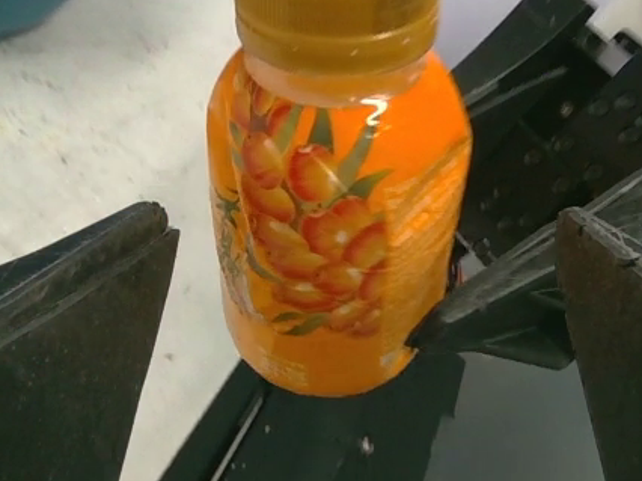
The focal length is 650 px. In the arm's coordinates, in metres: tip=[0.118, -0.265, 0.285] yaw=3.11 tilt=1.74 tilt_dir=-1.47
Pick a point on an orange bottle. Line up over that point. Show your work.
Orange bottle: at (339, 124)
Going straight down, the gripper lands at: (359, 217)
Gap right in the picture ≈ -0.022 m
Gap up in the picture ≈ -0.006 m, after correcting for the viewing angle (in raw pixels, the point is above the landing spot)
Picture right, in the arm's axes = (cos(yaw), sin(yaw)) = (cos(3.11), sin(3.11)) = (-1.000, 0.032)
Picture up, in the arm's axes = (-sin(yaw), cos(yaw)) = (-0.032, -1.000)
Move = gap right × picture right + gap up × picture up = -0.022 × (-1.000, 0.032) + (-0.006) × (-0.032, -1.000) = (0.022, 0.005) m
New position = tip + move = (0.118, -0.265) + (0.022, 0.005) = (0.140, -0.260) m
Length of the move = √(0.022² + 0.005²) = 0.023 m
Lined up to begin with (within 0.02 m)? 0.023 ≥ 0.02, so no
